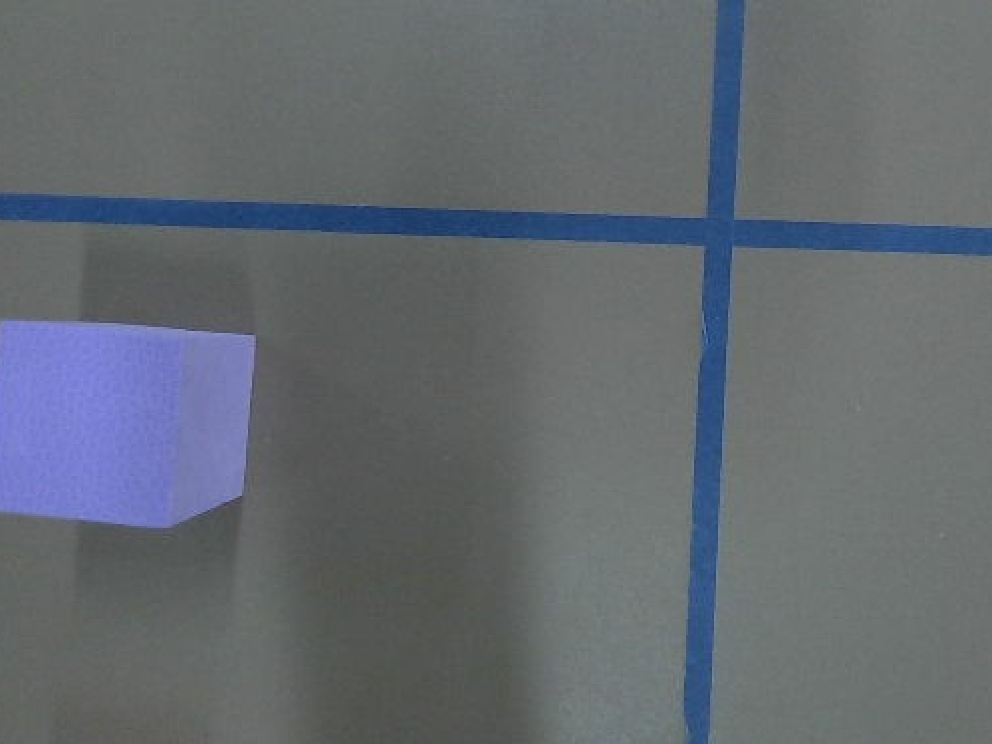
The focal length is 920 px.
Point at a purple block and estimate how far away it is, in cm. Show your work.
Pixel: (116, 421)
Edge pixels: (111, 521), (127, 326)
Apparent size = sqrt((127 - 111)^2 + (521 - 326)^2) = 196 px
Actual size ≈ 6.2 cm
Distance = focal length * actual size / apparent size = 920 * 6.2 / 196 = 29.1 cm
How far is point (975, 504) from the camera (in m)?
0.337
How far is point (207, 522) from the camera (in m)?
0.348
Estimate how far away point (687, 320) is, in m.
0.340
